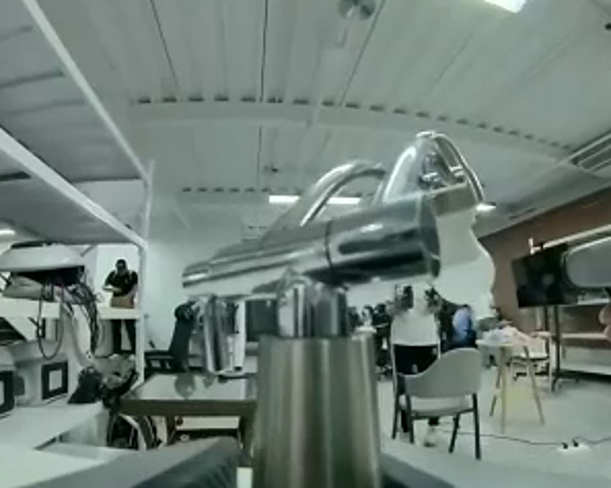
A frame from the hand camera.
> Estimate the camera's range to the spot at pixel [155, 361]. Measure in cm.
254.7cm.
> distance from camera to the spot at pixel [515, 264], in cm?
408.5cm.
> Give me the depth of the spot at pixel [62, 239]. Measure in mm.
1454mm.
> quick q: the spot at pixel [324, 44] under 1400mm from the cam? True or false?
False.
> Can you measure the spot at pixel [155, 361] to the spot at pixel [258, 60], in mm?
2701mm.
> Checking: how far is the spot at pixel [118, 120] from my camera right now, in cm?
228.6cm.
